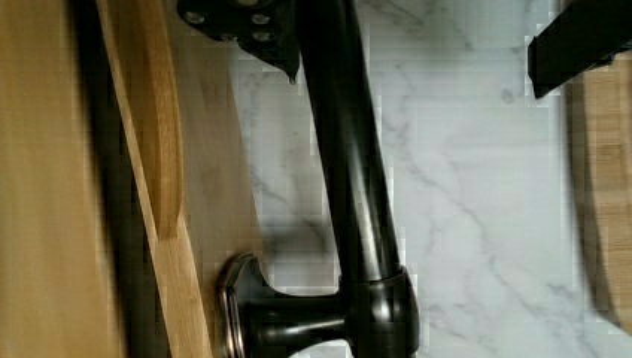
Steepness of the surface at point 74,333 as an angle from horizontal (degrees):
3 deg
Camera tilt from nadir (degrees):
6 deg
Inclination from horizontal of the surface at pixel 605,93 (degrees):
1 deg
